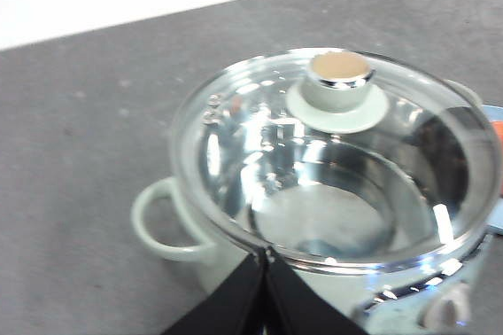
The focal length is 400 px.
(1) Measure longest side of the lid at (340, 158).
Solution: 23.2 centimeters.
(2) Could you estimate how far the lid at (340, 158) is from the camera?
Solution: 41.1 centimeters.
